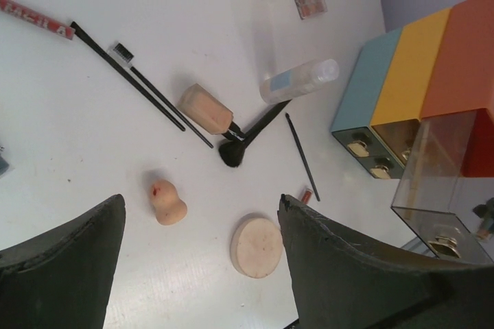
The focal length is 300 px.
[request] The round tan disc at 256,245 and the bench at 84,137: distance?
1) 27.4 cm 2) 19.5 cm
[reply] 1) 27.4 cm
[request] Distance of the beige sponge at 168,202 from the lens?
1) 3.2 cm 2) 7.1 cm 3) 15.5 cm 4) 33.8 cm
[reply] 4) 33.8 cm
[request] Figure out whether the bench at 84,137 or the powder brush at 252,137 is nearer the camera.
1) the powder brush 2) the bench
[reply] 2) the bench
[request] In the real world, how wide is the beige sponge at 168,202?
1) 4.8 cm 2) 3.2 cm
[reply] 2) 3.2 cm
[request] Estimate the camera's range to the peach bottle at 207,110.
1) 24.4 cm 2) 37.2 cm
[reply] 2) 37.2 cm
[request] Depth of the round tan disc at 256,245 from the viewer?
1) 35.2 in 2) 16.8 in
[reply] 2) 16.8 in
